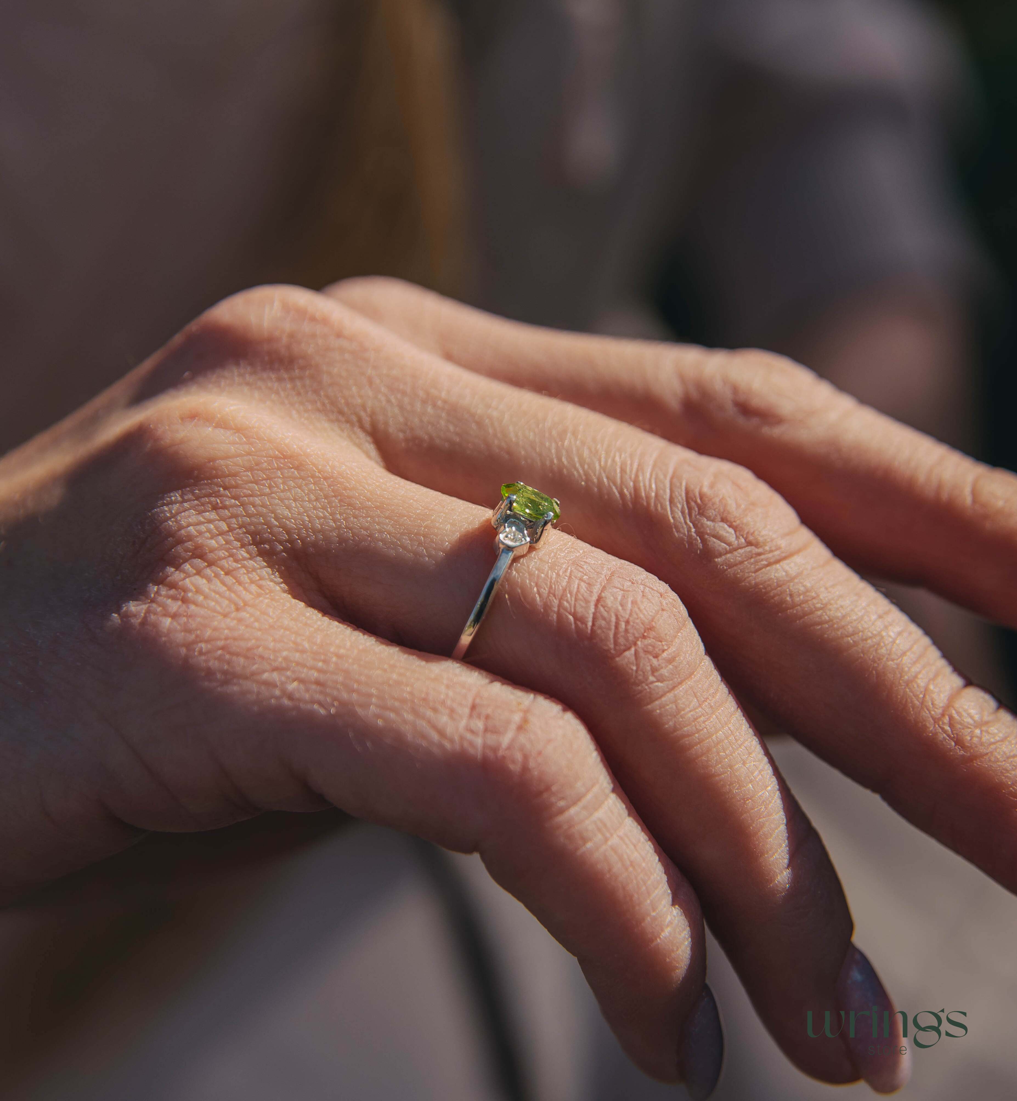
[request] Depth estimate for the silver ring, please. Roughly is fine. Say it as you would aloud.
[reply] twelve centimetres
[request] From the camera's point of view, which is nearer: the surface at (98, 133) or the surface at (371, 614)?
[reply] the surface at (371, 614)
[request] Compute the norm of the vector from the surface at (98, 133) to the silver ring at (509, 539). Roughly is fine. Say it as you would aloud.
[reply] eleven centimetres
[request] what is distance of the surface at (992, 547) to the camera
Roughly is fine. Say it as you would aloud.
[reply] fourteen centimetres
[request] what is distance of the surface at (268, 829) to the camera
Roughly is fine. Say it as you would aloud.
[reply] fifteen centimetres
